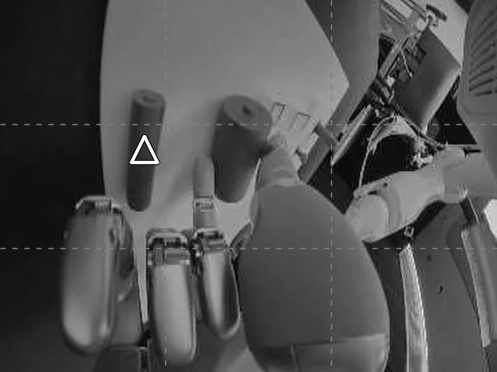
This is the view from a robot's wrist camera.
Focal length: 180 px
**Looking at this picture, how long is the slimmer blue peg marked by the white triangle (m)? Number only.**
0.049

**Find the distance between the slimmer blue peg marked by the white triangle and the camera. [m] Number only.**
0.069

